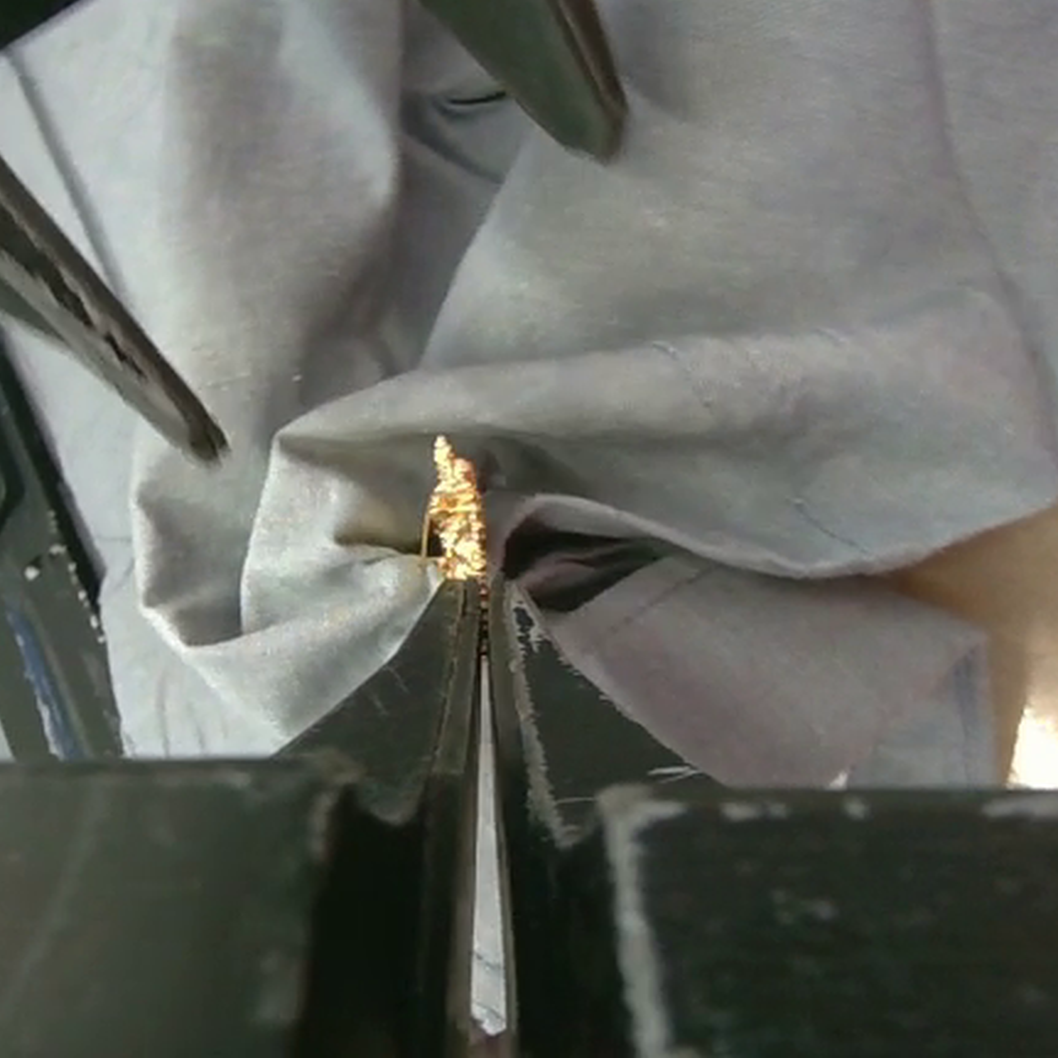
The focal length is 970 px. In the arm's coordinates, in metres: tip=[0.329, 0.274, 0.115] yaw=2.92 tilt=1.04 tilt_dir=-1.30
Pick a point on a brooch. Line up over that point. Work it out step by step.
Brooch: pixel (457, 494)
Where the gripper would land: (568, 587)
Offset right in the image ≈ -0.008 m
Offset up in the image ≈ 0.016 m
Image right, in the arm's axes = (cos(yaw), sin(yaw)) = (cos(2.92), sin(2.92)) = (-0.976, 0.220)
Image up, in the arm's axes = (-sin(yaw), cos(yaw)) = (-0.220, -0.976)
Move = offset right × image right + offset up × image up = -0.008 × (-0.976, 0.220) + 0.016 × (-0.220, -0.976) = (0.004, -0.017) m
Goal = tip + move = (0.329, 0.274) + (0.004, -0.017) = (0.333, 0.257) m
Distance to move = √(0.004² + (-0.017)²) = 0.017 m
Lined up before moving (within 0.02 m)? 0.017 < 0.02, so yes
